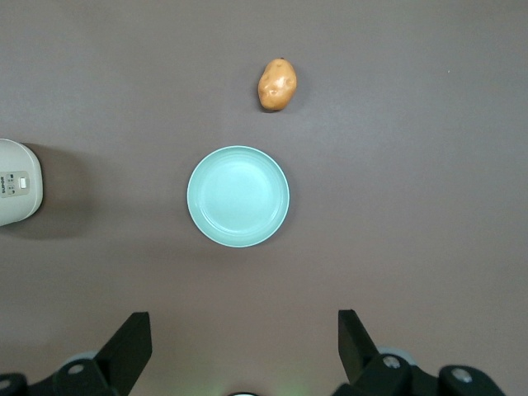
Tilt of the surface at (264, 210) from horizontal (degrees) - 4 deg
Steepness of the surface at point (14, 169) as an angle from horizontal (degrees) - 86 deg
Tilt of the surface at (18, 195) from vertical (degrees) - 2 deg
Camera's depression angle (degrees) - 83 deg
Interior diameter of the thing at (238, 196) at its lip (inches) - 7 inches
